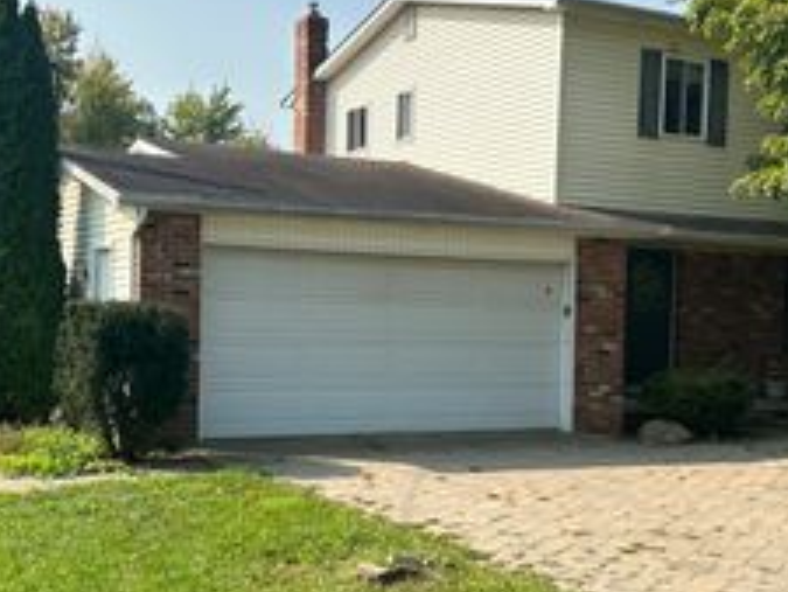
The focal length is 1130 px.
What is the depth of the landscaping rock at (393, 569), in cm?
636.5
